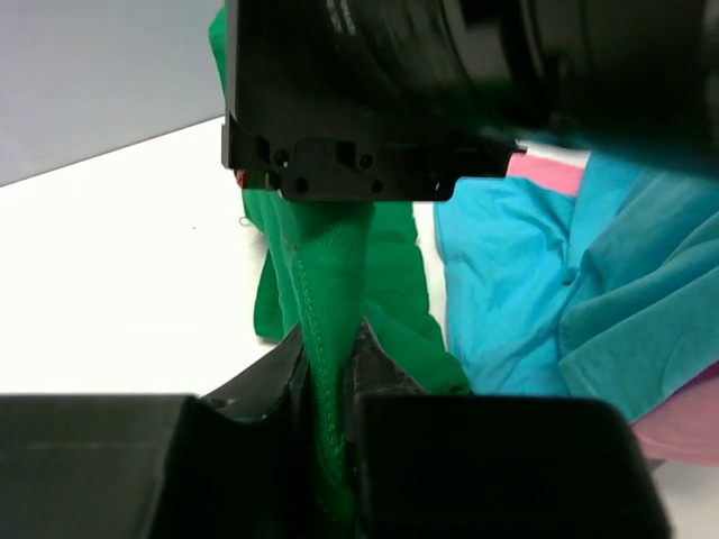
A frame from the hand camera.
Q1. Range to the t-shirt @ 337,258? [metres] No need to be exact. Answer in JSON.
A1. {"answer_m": 0.12}

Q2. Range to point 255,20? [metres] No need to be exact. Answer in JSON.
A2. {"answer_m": 0.08}

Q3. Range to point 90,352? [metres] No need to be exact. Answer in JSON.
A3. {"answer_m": 0.45}

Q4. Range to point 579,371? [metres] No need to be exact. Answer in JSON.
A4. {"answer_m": 0.31}

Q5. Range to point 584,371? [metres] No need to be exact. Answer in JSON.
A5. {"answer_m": 0.31}

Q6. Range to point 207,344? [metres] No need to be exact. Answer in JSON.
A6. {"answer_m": 0.45}

